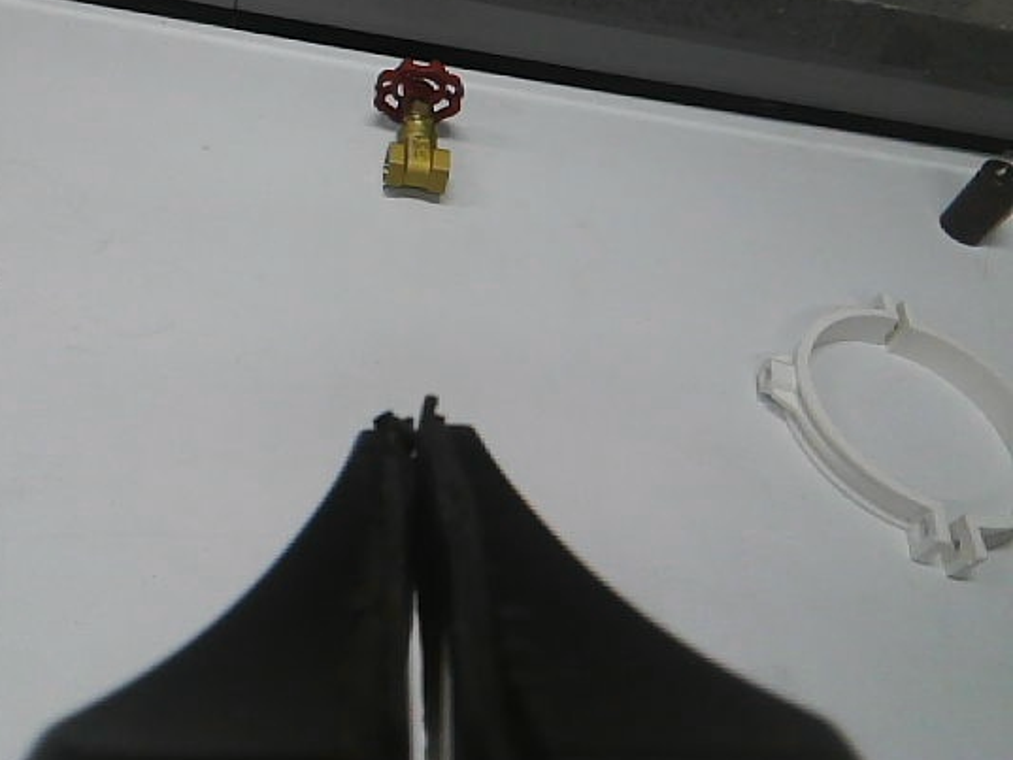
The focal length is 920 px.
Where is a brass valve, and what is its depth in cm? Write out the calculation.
Position in the image: (419, 93)
Edge pixels: (405, 187), (423, 62)
Size in pixels = √((423 - 405)² + (187 - 62)²) = 126 px
Actual size ≈ 7.3 cm
Depth = focal length · actual size / size in pixels = 920 · 7.3 / 126 = 53.3 cm
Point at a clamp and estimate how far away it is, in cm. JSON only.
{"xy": [947, 536], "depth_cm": 40.8}
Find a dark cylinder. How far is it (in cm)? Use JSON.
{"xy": [981, 206], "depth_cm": 55.7}
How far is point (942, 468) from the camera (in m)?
0.450
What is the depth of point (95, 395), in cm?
38.6
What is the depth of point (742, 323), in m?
0.492
